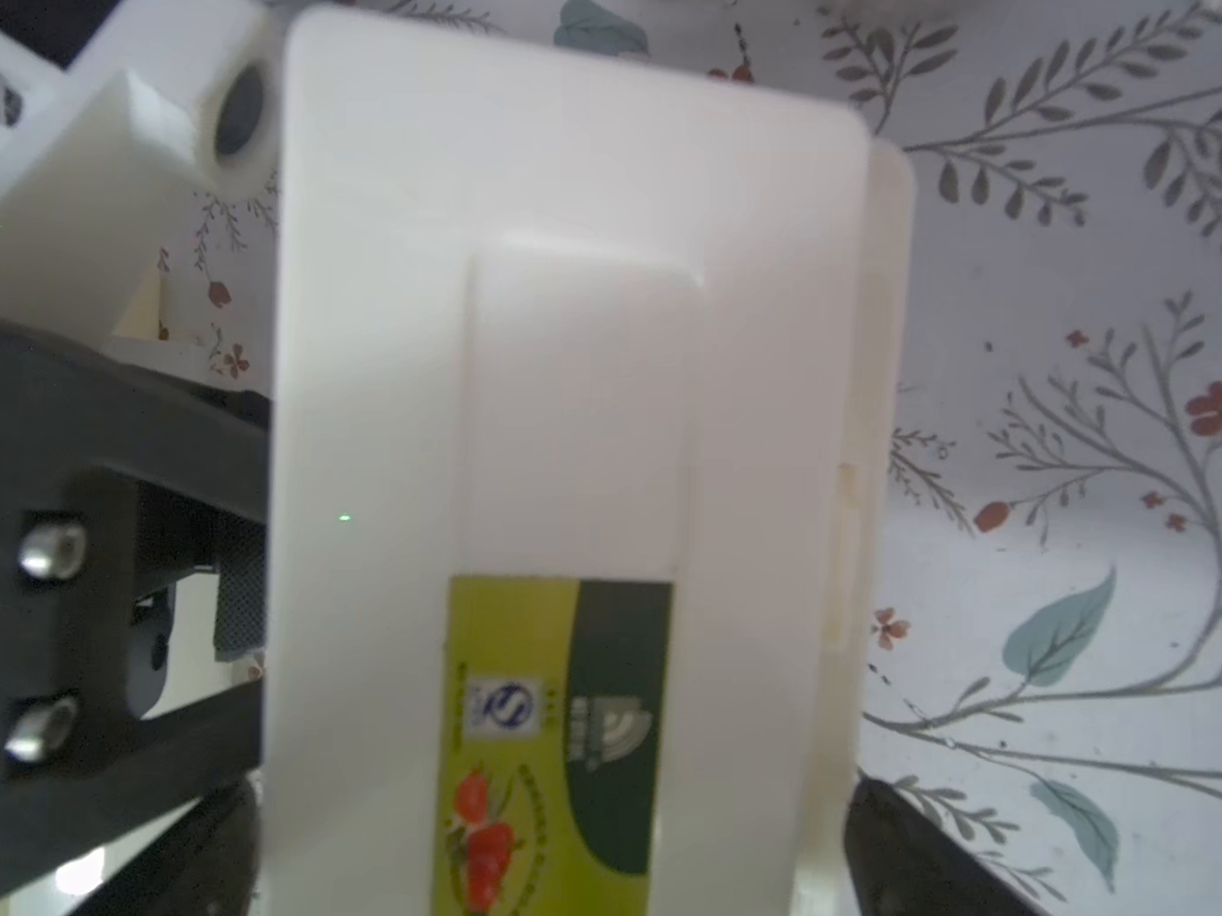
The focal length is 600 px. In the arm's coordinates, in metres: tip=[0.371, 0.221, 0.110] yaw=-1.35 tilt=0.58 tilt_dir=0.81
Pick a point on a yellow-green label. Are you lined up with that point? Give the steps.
Yellow-green label: at (558, 649)
Where the gripper would land: (557, 818)
Gap right in the picture ≈ 0.007 m
Gap up in the picture ≈ 0.030 m
Picture right, in the arm's axes = (cos(yaw), sin(yaw)) = (cos(-1.35), sin(-1.35)) = (0.219, -0.976)
Picture up, in the arm's axes = (-sin(yaw), cos(yaw)) = (0.976, 0.219)
Move = gap right * picture right + gap up * picture up = 0.007 * (0.219, -0.976) + 0.030 * (0.976, 0.219) = (0.031, 0.000) m
New position = tip + move = (0.371, 0.221) + (0.031, 0.000) = (0.402, 0.221) m
Distance to move = sqrt(0.031^2 + 0.000^2) = 0.031 m
Lined up (within 0.02 m)? 0.031 >= 0.02, so no
